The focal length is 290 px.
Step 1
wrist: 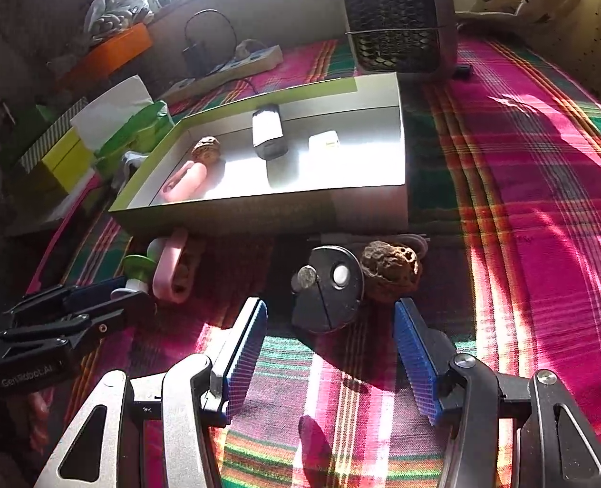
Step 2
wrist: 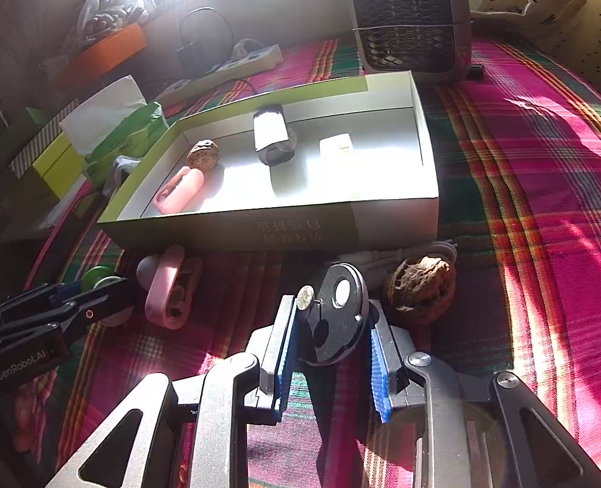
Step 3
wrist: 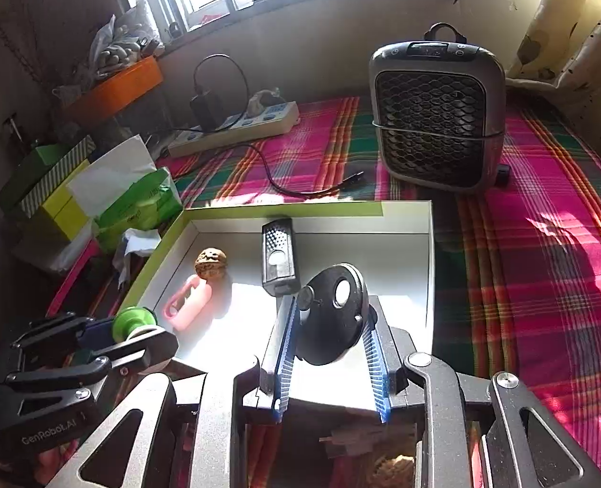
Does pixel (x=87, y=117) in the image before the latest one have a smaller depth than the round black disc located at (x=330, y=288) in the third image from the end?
no
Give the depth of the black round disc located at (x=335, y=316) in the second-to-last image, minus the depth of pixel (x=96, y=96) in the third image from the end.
-389 millimetres
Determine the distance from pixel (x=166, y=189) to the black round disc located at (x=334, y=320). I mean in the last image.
311 millimetres
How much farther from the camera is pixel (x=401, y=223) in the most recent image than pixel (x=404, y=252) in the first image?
94 millimetres
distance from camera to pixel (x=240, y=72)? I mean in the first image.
434 millimetres
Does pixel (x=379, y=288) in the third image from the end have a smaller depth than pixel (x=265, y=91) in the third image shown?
yes
